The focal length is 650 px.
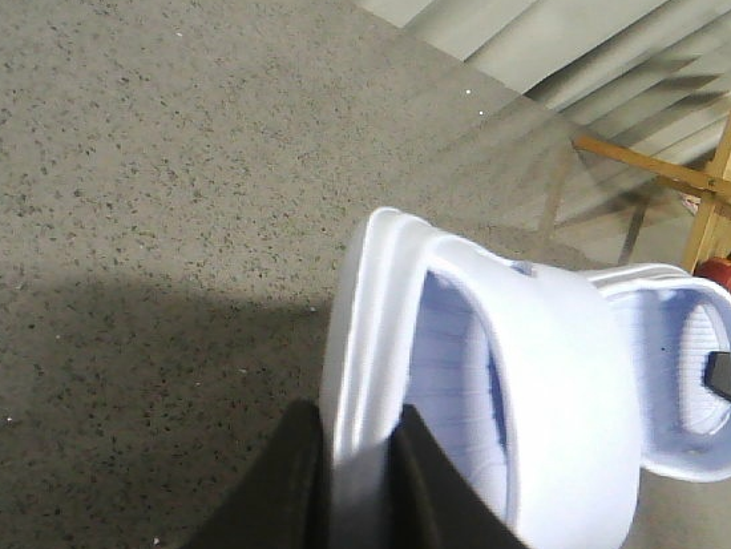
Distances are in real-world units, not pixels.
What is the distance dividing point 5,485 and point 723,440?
11.27 inches

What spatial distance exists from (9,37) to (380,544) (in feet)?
0.926

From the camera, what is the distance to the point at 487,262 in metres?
0.160

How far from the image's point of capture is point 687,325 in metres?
0.292

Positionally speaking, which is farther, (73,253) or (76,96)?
(76,96)

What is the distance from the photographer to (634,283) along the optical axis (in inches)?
9.63

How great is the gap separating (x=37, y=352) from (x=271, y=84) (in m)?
0.252

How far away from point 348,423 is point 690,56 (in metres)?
1.031

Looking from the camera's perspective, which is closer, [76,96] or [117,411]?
[117,411]

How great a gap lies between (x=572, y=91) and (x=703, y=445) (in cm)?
73.5

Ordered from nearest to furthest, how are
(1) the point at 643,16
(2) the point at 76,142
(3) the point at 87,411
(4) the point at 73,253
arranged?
(3) the point at 87,411, (4) the point at 73,253, (2) the point at 76,142, (1) the point at 643,16

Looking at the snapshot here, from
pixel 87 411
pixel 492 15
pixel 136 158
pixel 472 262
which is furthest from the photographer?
pixel 492 15

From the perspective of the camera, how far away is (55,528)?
0.706 ft

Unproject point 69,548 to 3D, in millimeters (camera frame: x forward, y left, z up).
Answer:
(216, 97, -90)

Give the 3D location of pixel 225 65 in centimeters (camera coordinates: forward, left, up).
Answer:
(39.6, 8.5, 12.7)

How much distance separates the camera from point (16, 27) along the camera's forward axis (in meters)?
0.289

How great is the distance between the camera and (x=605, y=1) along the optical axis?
74.6cm

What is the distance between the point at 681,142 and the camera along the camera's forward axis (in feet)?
4.179

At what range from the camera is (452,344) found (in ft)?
0.551

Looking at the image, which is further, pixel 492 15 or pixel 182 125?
pixel 492 15

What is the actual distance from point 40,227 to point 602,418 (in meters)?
0.214

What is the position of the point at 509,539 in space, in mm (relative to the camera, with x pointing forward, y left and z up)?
(76, -16, -30)

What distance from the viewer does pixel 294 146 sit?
41.6cm
